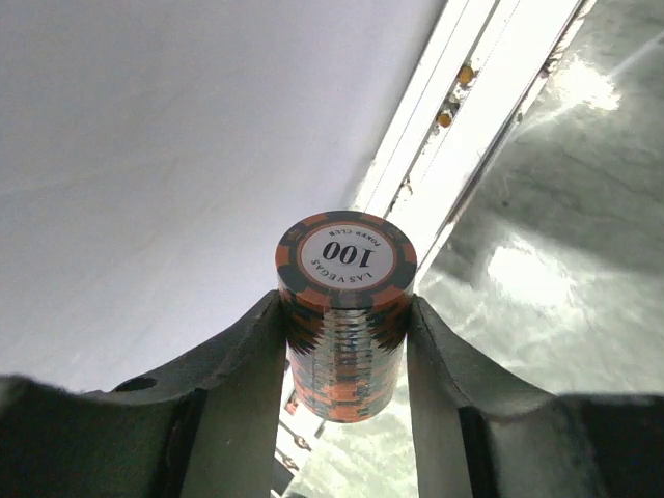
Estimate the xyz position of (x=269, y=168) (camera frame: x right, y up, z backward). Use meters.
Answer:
(-0.024, 0.031, -0.175)

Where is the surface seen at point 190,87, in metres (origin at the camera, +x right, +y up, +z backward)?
(-0.036, 0.042, -0.120)

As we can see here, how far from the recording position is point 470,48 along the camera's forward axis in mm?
188

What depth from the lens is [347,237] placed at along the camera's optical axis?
0.428 ft

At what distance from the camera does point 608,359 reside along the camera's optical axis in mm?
175

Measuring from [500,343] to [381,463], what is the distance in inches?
4.74

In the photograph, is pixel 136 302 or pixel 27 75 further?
pixel 136 302

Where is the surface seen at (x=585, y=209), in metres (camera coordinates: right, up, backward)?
(0.097, 0.015, -0.163)

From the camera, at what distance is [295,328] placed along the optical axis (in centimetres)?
12.7

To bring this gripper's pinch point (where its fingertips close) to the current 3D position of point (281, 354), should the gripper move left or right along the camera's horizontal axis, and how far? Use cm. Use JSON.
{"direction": "left", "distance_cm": 2.0}

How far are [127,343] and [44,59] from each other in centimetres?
11.2

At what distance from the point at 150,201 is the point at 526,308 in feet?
0.50

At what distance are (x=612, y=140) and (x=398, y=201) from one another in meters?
0.10

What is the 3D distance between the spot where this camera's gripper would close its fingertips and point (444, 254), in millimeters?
72

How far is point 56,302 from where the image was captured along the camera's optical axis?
0.426 ft

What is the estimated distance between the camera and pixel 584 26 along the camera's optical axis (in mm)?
147

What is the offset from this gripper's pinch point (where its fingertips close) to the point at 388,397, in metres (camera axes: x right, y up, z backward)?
(0.013, -0.033, -0.005)

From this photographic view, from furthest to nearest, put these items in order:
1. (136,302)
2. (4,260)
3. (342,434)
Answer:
(342,434) → (136,302) → (4,260)

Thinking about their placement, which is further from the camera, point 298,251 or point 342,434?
point 342,434

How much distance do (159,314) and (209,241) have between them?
35 mm

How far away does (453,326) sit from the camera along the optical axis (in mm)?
212

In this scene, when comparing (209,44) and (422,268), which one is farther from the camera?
(422,268)

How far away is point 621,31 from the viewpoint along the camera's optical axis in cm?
14.1

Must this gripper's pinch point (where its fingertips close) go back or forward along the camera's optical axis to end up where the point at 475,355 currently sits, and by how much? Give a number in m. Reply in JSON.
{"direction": "back", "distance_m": 0.058}

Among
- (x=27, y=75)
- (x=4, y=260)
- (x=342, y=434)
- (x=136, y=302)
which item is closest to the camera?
(x=27, y=75)

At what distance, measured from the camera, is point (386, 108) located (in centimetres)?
21.6

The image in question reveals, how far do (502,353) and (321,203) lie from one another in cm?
11.4
